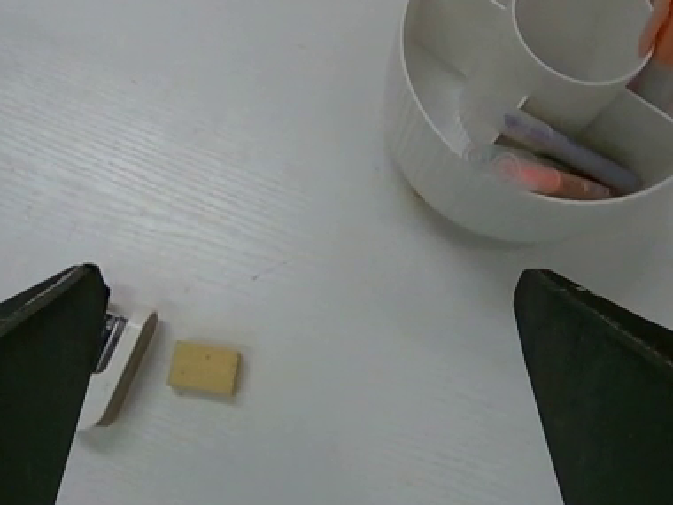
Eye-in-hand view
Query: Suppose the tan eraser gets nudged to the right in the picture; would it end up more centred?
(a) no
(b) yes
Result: b
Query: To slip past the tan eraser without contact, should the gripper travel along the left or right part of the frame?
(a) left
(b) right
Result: b
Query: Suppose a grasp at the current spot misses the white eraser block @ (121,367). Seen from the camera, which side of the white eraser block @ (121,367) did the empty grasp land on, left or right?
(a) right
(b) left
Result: a
